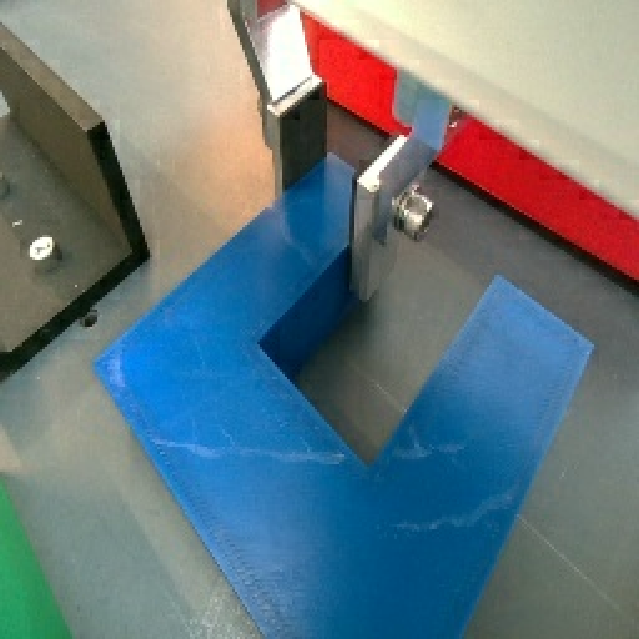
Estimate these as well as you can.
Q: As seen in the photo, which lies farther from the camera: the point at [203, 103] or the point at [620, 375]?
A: I think the point at [203, 103].
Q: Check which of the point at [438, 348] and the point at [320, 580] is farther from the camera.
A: The point at [438, 348] is deeper.
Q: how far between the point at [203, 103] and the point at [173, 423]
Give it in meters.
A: approx 0.168 m
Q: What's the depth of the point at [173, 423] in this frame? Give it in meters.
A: It's about 0.102 m away.
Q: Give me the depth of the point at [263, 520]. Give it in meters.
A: Maybe 0.090 m.
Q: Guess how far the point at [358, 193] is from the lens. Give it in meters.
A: Roughly 0.117 m from the viewpoint.
